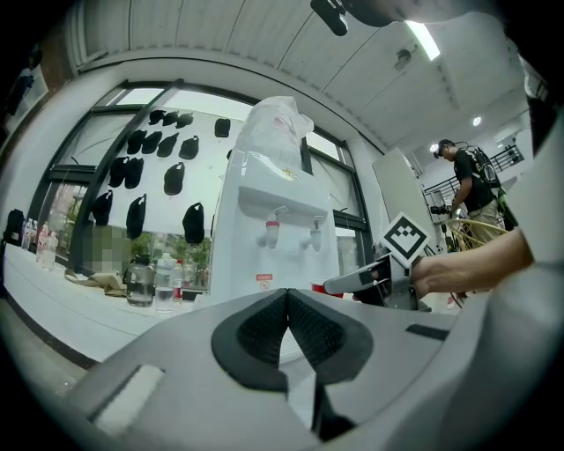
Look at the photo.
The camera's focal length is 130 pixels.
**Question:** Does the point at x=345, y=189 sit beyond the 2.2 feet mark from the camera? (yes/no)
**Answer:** Yes

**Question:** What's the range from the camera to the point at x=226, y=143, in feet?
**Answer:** 3.3

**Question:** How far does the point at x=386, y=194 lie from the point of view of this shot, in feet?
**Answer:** 4.3

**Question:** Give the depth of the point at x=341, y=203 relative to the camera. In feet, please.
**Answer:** 4.6

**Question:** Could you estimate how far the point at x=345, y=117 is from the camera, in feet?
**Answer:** 5.3

